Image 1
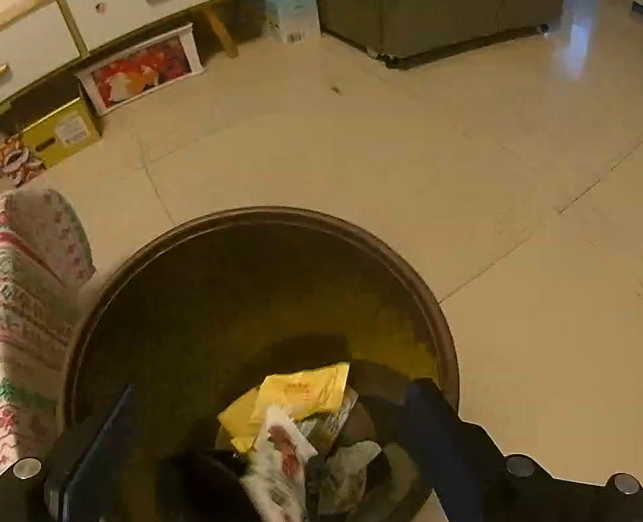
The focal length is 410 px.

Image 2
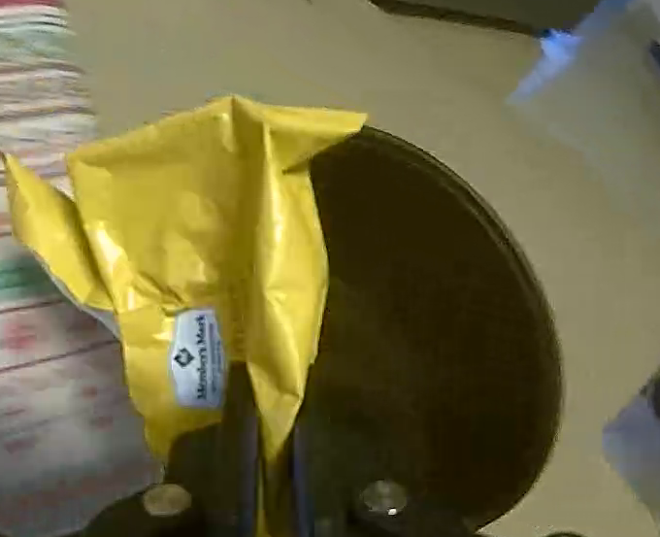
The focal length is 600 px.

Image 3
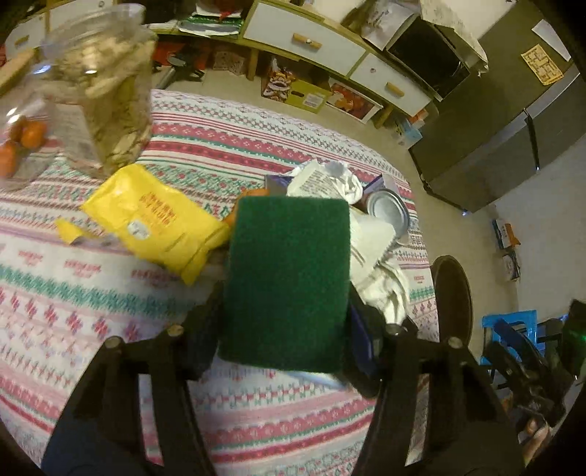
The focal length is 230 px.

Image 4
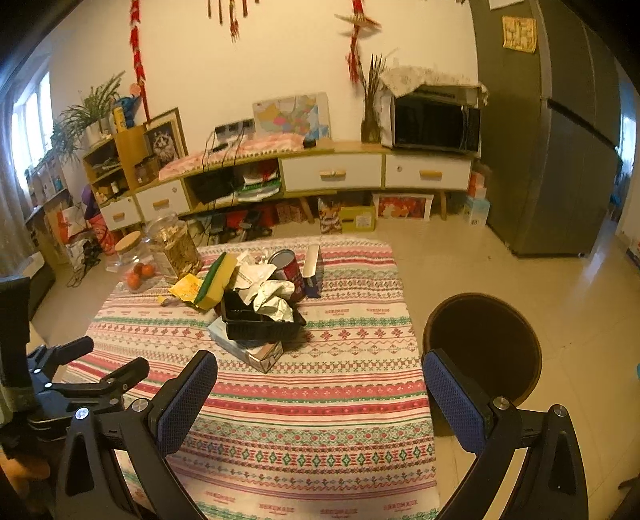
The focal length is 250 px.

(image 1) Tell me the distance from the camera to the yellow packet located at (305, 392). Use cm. About 42.3 cm
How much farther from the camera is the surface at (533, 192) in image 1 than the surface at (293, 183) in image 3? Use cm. 51.5 cm
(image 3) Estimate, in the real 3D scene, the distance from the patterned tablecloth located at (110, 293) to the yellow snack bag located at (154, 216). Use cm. About 7.4 cm
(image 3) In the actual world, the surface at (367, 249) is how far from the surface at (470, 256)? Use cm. About 157.2 cm
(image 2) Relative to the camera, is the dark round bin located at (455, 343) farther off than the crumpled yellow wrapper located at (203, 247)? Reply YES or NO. YES
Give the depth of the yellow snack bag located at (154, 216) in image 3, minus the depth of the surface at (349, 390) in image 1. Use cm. -30.4 cm
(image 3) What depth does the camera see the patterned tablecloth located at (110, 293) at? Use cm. About 13.5 cm
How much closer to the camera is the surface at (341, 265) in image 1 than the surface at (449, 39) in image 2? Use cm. 90.1 cm
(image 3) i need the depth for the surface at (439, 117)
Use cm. About 94.7 cm
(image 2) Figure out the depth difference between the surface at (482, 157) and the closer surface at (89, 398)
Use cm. About 82.5 cm
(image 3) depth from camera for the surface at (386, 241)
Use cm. About 17.6 cm
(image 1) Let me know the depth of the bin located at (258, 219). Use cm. About 29.8 cm
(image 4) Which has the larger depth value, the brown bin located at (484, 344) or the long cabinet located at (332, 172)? The long cabinet
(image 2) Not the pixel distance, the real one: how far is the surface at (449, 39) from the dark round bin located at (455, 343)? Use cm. About 94.3 cm
